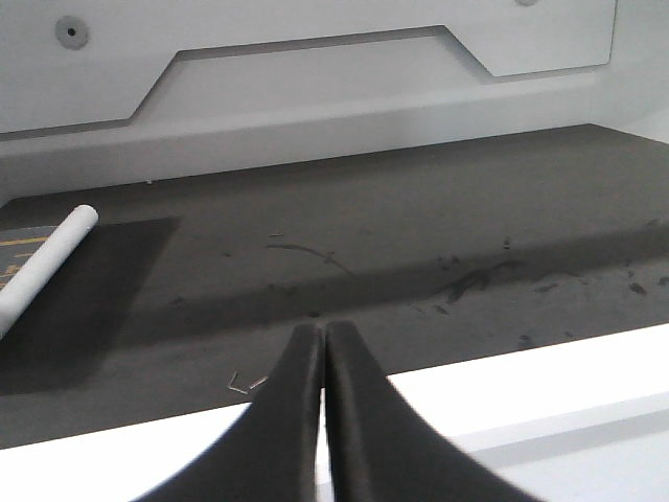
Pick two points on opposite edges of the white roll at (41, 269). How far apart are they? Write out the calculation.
Actual span ≈ 3.0 cm
Endpoints: (29, 259), (50, 276)
Span in pixels = √((50 - 29)² + (276 - 259)²) = 27 px
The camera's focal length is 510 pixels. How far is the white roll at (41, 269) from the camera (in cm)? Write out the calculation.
Distance = focal length · actual span / span in pixels = 510 · 3.0 / 27 = 56.7 cm
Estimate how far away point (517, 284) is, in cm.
52.9
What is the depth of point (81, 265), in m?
0.665
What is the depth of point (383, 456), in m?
0.067
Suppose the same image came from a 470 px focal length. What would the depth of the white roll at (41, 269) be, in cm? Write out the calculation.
Distance = focal length · actual span / span in pixels = 470 · 3.0 / 27 = 52.2 cm
